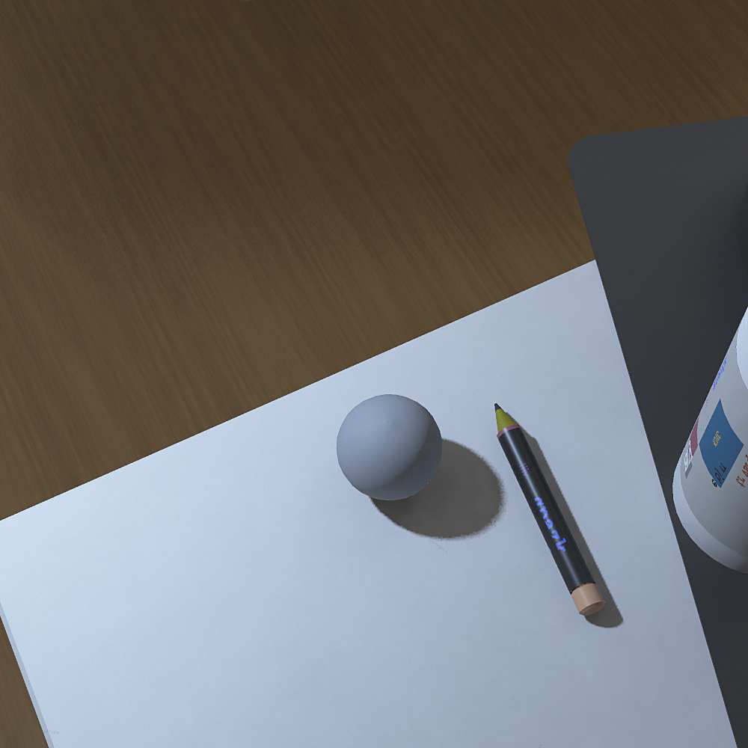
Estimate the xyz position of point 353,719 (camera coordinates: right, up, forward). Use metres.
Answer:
(-0.007, -0.121, 0.444)

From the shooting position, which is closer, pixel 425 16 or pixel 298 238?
pixel 298 238

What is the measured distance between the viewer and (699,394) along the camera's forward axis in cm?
50.5

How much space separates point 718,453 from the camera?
424 millimetres

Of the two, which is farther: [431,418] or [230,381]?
[230,381]

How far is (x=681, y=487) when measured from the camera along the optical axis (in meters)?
0.470

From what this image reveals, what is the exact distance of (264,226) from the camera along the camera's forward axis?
147.7cm

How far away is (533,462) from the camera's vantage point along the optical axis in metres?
0.482

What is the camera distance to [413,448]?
17.96 inches

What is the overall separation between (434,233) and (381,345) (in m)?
0.165

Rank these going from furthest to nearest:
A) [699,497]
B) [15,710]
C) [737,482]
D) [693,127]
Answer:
[15,710] → [693,127] → [699,497] → [737,482]

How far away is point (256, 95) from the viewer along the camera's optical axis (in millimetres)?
1578

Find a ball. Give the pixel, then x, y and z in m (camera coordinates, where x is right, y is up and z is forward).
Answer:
(389, 447), at (0.006, -0.026, 0.454)

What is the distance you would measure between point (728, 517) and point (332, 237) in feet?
3.482

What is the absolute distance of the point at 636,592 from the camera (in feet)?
1.527

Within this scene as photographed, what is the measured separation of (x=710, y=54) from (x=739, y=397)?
1.314 metres

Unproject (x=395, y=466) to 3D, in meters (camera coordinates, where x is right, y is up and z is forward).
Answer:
(0.008, -0.033, 0.455)

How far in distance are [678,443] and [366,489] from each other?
4.98 inches
